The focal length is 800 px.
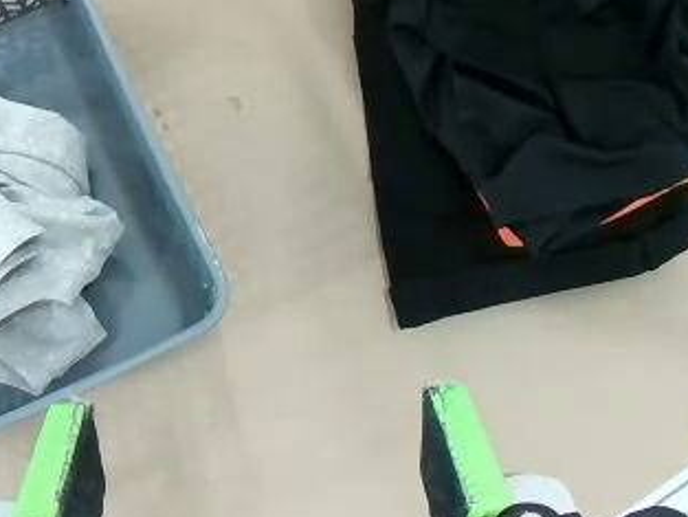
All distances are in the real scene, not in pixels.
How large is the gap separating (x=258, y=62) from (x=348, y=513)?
0.334 m

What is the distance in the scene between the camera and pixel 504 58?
1.596 feet

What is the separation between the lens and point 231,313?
54.9 cm

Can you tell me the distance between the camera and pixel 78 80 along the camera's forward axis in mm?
556

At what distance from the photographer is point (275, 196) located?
22.25 inches

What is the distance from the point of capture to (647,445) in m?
0.573

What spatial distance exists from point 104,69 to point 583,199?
1.156ft

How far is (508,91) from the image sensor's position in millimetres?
500

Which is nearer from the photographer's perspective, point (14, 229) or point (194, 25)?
point (14, 229)

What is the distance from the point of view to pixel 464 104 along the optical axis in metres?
0.499

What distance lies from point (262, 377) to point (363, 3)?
0.284m

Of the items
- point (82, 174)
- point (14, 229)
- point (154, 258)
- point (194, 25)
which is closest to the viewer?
point (14, 229)

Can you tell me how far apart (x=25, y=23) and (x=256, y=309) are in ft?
0.926

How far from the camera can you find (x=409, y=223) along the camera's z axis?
556 mm

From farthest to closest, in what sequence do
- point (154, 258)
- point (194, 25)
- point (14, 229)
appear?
point (194, 25) > point (154, 258) > point (14, 229)

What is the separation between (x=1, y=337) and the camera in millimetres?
484

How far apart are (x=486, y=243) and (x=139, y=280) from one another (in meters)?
0.244

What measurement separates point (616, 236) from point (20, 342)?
1.376 feet

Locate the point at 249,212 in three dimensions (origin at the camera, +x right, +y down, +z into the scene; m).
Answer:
(-0.067, -0.033, 0.561)

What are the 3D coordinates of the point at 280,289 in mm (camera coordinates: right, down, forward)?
(-44, 22, 556)

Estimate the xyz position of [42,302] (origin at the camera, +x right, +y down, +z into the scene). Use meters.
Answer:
(-0.190, 0.030, 0.481)

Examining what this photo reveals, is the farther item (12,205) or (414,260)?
(414,260)
